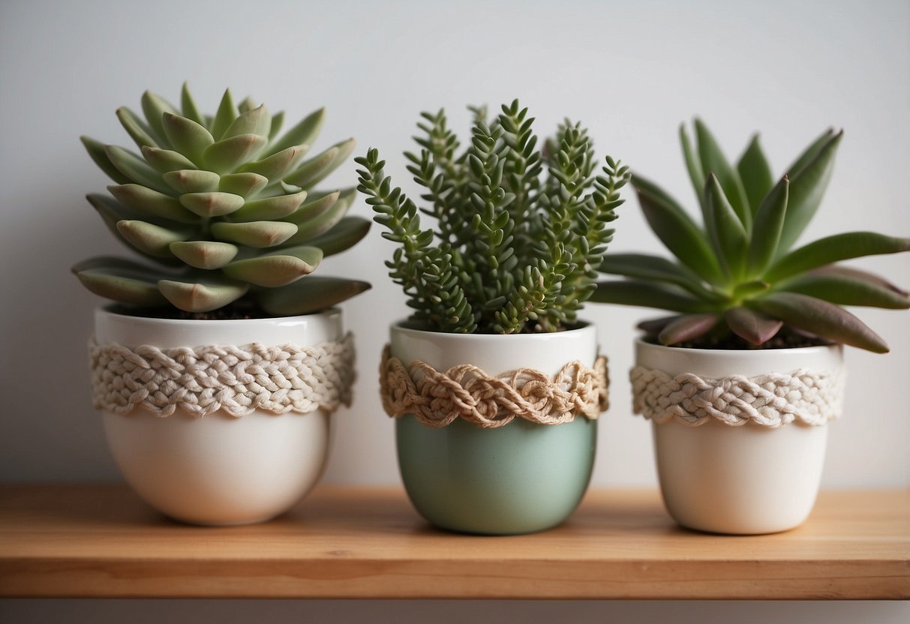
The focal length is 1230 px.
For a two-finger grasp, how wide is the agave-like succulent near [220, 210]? It measures about 138 millimetres.
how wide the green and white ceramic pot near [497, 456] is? Something like 98 millimetres.
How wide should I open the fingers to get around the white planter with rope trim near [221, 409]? 126 millimetres or so.
